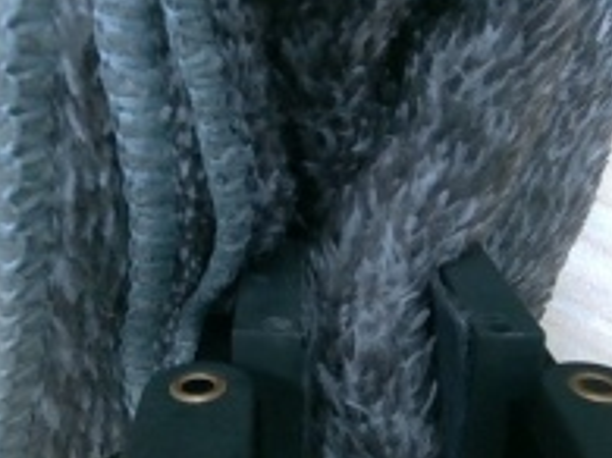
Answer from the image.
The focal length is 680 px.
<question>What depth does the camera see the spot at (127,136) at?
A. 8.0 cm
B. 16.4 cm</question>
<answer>A</answer>
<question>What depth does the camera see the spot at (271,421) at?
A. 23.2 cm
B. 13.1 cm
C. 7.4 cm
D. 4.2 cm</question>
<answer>C</answer>
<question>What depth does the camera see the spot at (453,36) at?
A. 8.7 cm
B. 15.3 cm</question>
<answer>A</answer>
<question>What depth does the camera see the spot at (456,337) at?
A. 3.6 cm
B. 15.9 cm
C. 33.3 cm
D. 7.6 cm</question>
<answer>D</answer>
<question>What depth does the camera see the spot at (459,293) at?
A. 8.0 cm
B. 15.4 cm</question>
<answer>A</answer>
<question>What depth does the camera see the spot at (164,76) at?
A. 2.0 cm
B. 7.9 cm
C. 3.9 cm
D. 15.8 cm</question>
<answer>B</answer>
